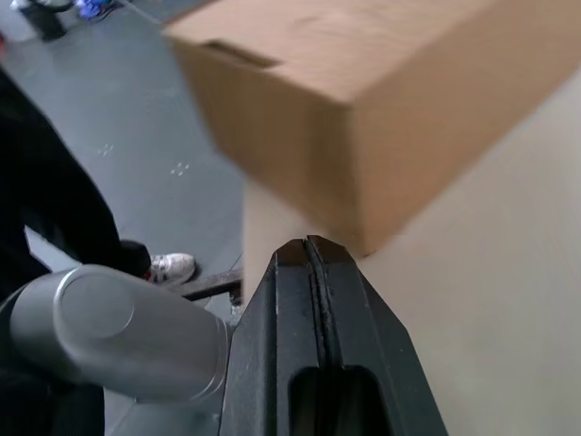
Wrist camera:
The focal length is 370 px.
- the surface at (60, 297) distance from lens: 0.26 m.
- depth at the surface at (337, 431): 0.06 m.
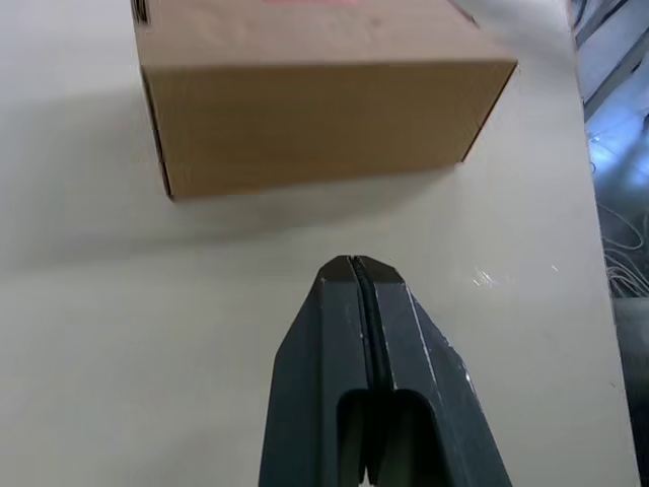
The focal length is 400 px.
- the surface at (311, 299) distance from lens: 0.07 m.
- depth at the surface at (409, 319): 0.07 m.
